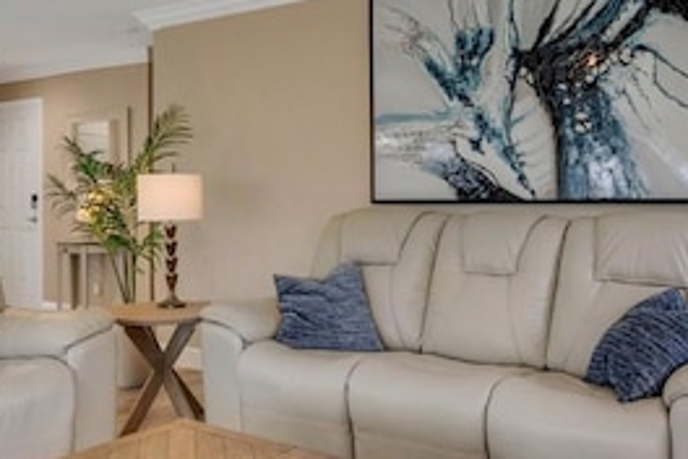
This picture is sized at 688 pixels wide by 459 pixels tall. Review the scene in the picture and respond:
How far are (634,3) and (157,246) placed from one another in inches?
113

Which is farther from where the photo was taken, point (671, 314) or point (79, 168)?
point (79, 168)

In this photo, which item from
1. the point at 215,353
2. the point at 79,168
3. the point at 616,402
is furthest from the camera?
the point at 79,168

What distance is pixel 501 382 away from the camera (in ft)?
9.06

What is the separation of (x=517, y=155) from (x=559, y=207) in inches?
12.2

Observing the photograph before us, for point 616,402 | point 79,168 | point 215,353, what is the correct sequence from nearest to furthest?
point 616,402, point 215,353, point 79,168

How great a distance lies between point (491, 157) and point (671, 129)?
81 centimetres

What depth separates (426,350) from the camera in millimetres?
3332

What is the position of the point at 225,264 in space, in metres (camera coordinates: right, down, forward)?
(-0.73, 0.20, 4.76)

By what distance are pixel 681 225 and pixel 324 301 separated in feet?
4.74

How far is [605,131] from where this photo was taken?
3.42 m

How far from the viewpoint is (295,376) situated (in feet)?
10.1

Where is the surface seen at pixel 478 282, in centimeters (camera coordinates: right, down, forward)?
(56, 21, 330)

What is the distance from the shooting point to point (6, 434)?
2754mm

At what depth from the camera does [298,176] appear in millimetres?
4439

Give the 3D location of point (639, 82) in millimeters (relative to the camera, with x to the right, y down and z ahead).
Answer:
(1264, -640, 3325)

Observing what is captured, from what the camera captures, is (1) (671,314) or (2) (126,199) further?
(2) (126,199)

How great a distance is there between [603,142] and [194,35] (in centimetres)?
265

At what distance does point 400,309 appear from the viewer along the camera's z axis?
3.43m

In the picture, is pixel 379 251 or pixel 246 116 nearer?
pixel 379 251

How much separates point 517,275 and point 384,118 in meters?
1.23

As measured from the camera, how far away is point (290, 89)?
443 centimetres

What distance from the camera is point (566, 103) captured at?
3.51 metres
